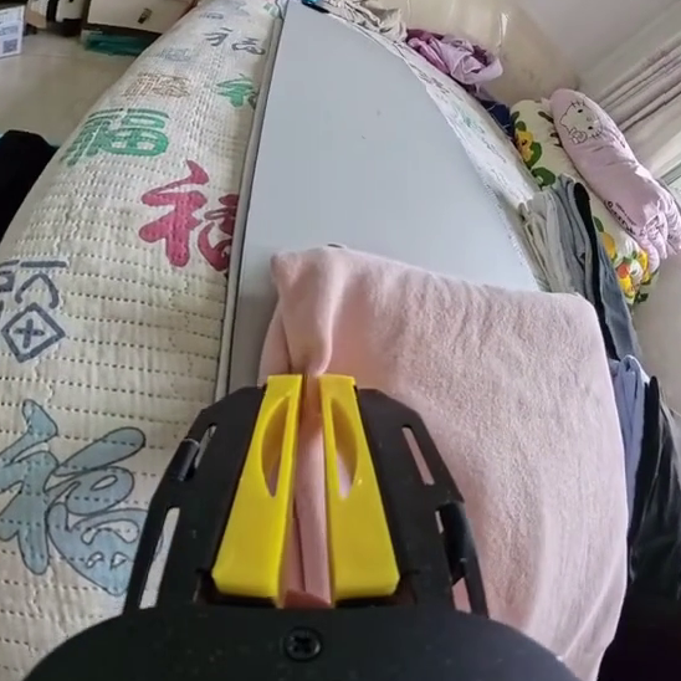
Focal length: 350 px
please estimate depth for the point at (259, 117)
36.1 cm
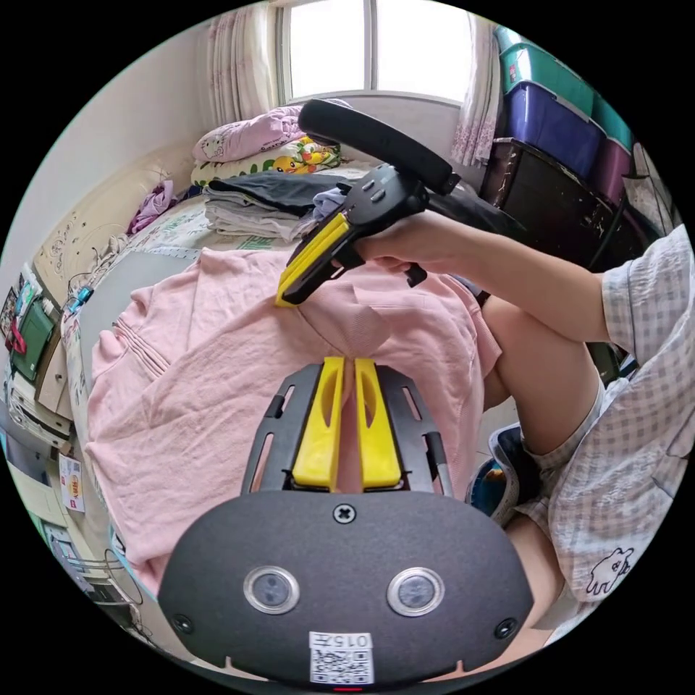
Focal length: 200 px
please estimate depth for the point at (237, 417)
20.1 cm
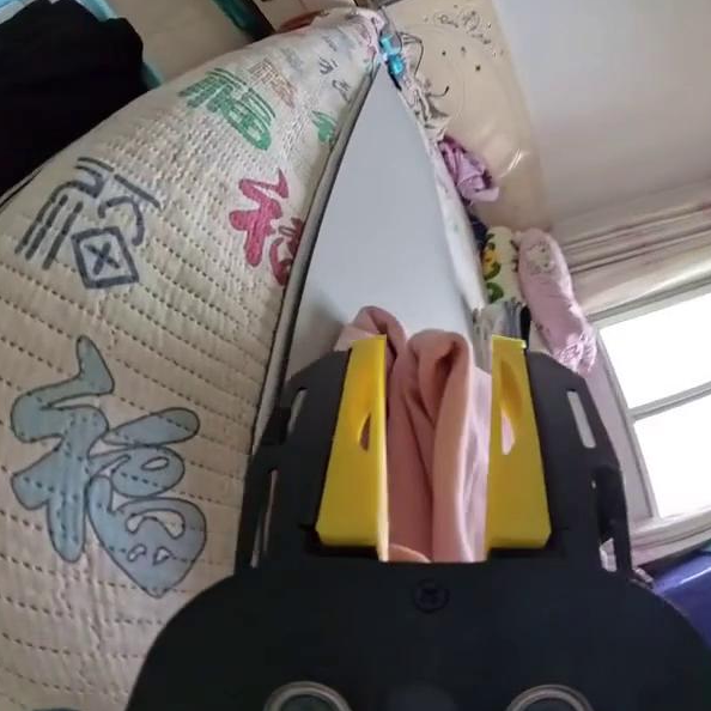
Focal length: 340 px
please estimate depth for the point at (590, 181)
208.8 cm
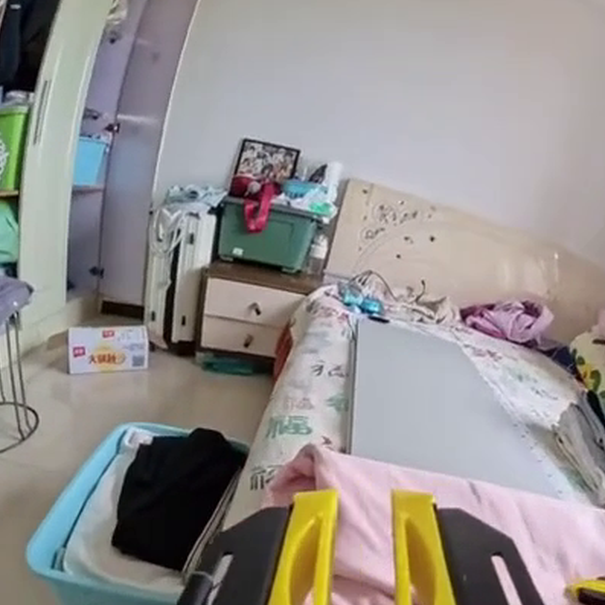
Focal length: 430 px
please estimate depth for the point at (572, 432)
106.4 cm
